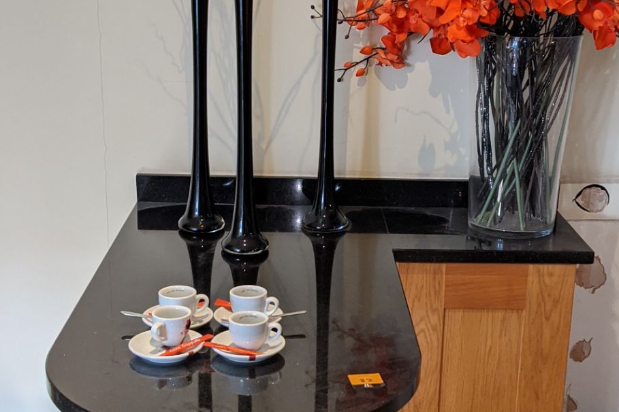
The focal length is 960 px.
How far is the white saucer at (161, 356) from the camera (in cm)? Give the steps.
Edges: (127, 345), (201, 347)
True size ≈ 11.0 cm
Size in pixels = √((201 - 127)² + (347 - 345)²) = 74 px
Depth = focal length × true size / size in pixels = 960 × 11.0 / 74 = 142.7 cm
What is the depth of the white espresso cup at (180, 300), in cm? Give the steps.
Edges: (158, 290), (208, 306)
True size ≈ 8.5 cm
Size in pixels = √((208 - 158)² + (306 - 290)²) = 52 px
Depth = focal length × true size / size in pixels = 960 × 8.5 / 52 = 156.9 cm
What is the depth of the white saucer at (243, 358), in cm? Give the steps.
Edges: (210, 346), (284, 348)
True size ≈ 11.1 cm
Size in pixels = √((284 - 210)² + (348 - 346)²) = 74 px
Depth = focal length × true size / size in pixels = 960 × 11.1 / 74 = 144.0 cm
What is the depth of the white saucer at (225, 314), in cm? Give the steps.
Edges: (213, 316), (283, 316)
True size ≈ 11.4 cm
Size in pixels = 283 - 213 = 70 px
Depth = focal length × true size / size in pixels = 960 × 11.4 / 70 = 156.3 cm
